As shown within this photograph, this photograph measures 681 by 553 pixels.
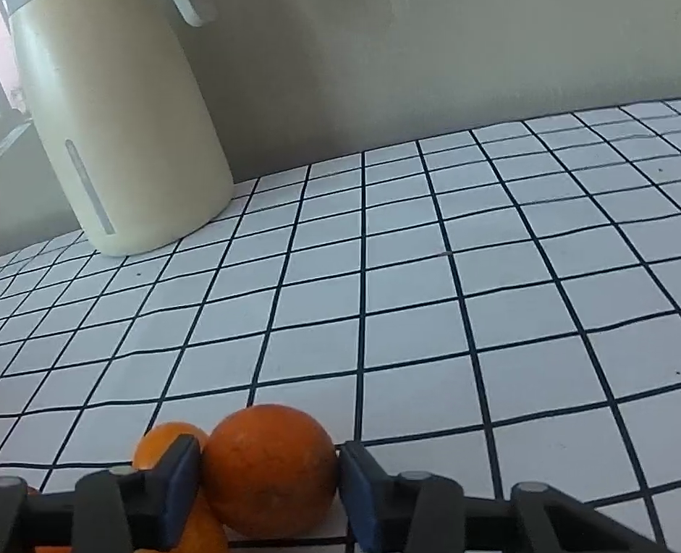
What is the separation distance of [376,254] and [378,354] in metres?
0.088

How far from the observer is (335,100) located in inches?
18.32

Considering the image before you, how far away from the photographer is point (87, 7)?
314mm

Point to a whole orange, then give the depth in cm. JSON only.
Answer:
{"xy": [270, 470], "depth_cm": 12.1}

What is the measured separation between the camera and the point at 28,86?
0.343m

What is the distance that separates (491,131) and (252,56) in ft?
0.705

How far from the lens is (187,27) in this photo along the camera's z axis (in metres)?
0.434

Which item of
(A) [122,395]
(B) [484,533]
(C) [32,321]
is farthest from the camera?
(C) [32,321]

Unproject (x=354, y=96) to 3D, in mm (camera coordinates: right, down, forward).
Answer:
(16, -160, 463)

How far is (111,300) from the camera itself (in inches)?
13.58

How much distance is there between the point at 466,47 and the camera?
0.434 metres

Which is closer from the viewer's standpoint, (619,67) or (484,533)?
(484,533)

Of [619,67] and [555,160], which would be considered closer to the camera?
[555,160]

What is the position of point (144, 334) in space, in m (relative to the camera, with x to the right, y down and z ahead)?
(-0.111, 0.032, 0.293)

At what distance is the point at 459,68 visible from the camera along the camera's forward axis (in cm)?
44.4

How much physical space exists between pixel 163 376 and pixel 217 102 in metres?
0.303

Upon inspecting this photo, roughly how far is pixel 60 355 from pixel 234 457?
23.1cm

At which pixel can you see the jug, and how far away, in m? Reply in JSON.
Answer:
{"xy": [116, 86], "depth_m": 0.340}

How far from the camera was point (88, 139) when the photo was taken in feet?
1.137
